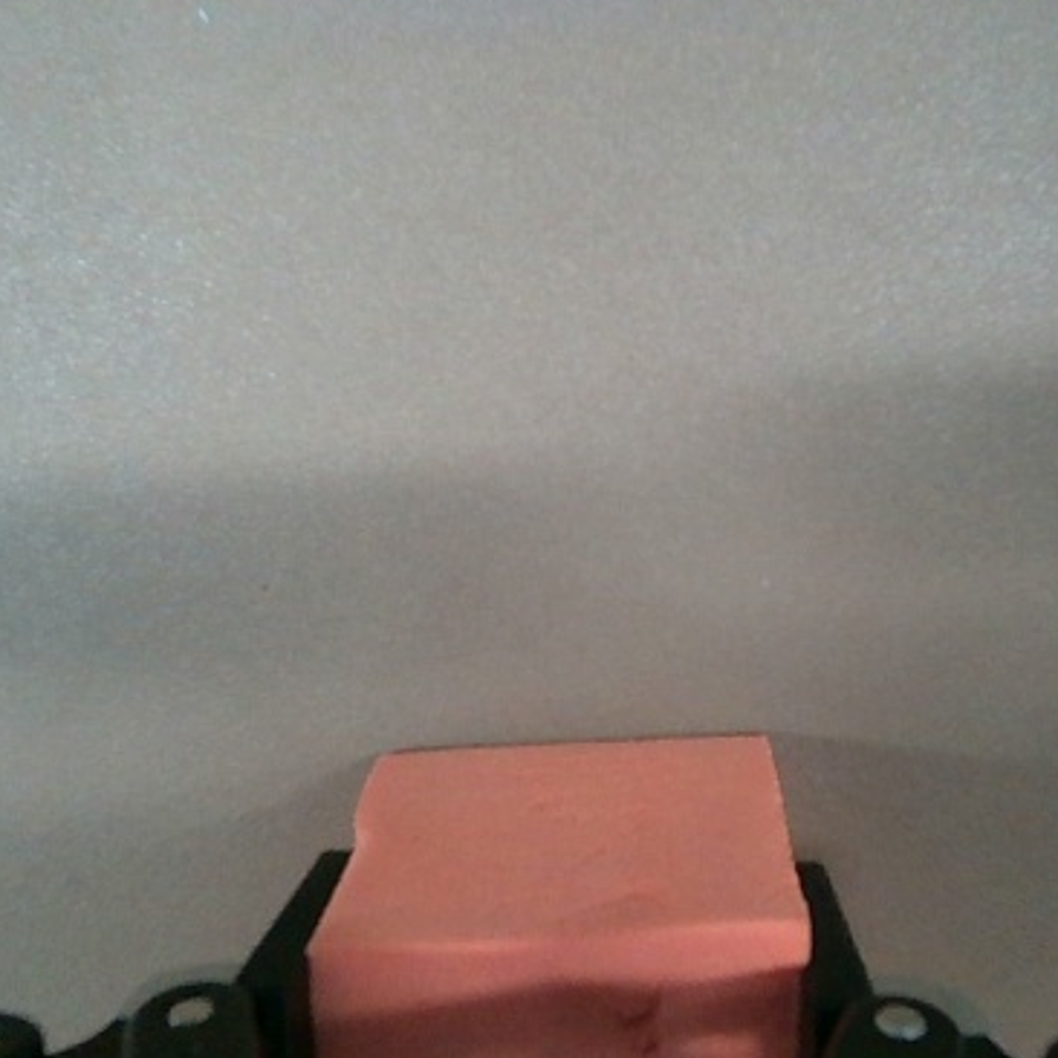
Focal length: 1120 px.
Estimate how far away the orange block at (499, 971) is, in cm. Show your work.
True size ≈ 5.3 cm
Endpoints: (313, 971), (802, 971)
Apparent size = 802 − 313 = 489 px
Depth = focal length × true size ÷ apparent size = 1120 × 5.3 ÷ 489 = 12.1 cm
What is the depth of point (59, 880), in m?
0.184
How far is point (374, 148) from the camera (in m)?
0.166
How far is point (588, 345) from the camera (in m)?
0.170
